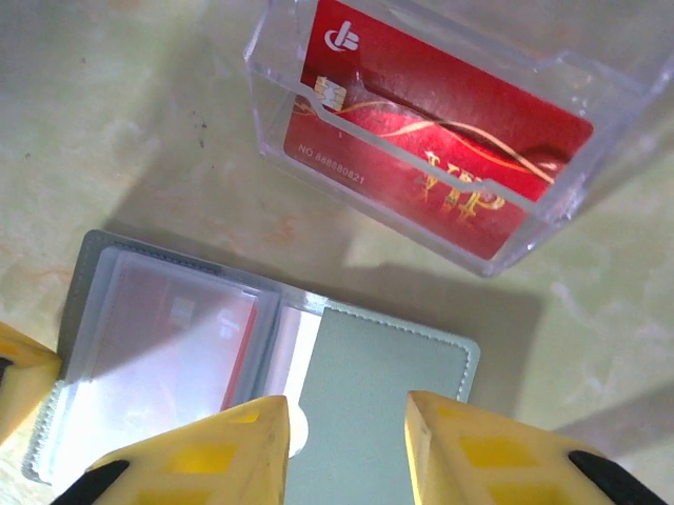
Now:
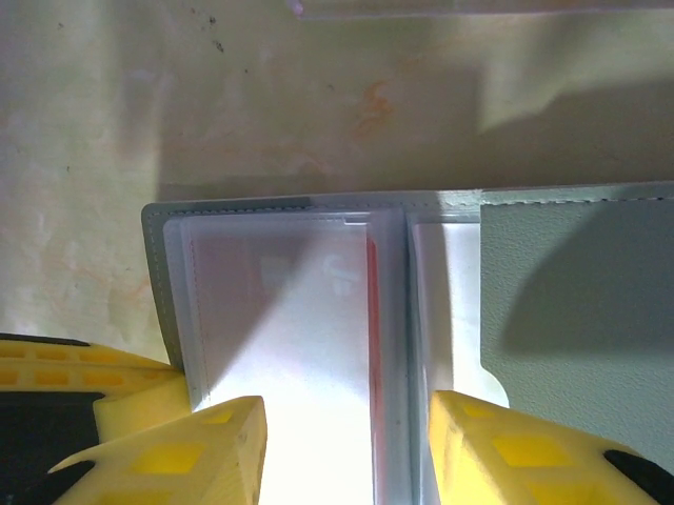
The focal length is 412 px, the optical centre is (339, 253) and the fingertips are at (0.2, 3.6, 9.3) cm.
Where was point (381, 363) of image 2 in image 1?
[235, 389]
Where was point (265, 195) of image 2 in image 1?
[192, 254]
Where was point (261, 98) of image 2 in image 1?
[215, 188]
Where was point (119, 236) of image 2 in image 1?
[49, 226]
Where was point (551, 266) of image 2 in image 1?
[351, 354]
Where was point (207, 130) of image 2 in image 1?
[167, 189]
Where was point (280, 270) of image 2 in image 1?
[186, 310]
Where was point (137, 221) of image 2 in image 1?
[74, 224]
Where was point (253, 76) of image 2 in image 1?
[216, 172]
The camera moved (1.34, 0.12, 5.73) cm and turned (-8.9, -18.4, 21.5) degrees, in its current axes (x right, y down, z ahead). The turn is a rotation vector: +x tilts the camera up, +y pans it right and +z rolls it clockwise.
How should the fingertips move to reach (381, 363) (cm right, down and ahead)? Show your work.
Same point in image 1: (235, 389)
Lens distortion: small
With the camera's turn undone = (235, 389) rotated by (8.9, 18.4, -21.5) degrees = (411, 324)
Shift in y = 324 - 363 = -39 px
Pixels from centre = 324 - 253 = 71 px
Depth = (focal length × move down - pixels from centre × move ahead) / shift = (412 × 0.12 - 71 × 5.73) / (-39) = (49.44 - 406.83) / (-39) = -357.39 / (-39) = 9.2 cm
Right of the camera = (x - centre x) × depth / focal length = (381 - 339) × 9.2 / 412 = 0.9 cm
Down from the camera = (y - centre y) × depth / focal length = (363 - 253) × 9.2 / 412 = 2.5 cm
From the fingertips = (right, down, depth) - fingertips = (0.9, 2.5, 9.2) - (0.2, 3.6, 9.3) = (0.7, -1.1, -0.1) cm
Would closing now pinch that exact spot? maybe
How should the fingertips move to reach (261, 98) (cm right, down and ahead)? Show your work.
Same point in image 1: (215, 188)
Lens distortion: small
With the camera's turn undone = (215, 188) rotated by (8.9, 18.4, -21.5) degrees = (320, 152)
Shift in x = 320 - 261 = 59 px
Pixels from centre = 320 - 339 = -19 px
Depth = (focal length × move right - pixels from centre × move ahead) / shift = (412 × 1.34 - (-19) × 5.73) / 59 = (552.08 - (-108.87)) / 59 = 660.95 / 59 = 11.2 cm
Right of the camera = (x - centre x) × depth / focal length = (261 - 339) × 11.2 / 412 = -2.1 cm
Down from the camera = (y - centre y) × depth / focal length = (98 - 253) × 11.2 / 412 = -4.2 cm
From the fingertips = (right, down, depth) - fingertips = (-2.1, -4.2, 11.2) - (0.2, 3.6, 9.3) = (-2.3, -7.8, 1.9) cm
Would closing now pinch that exact spot? no
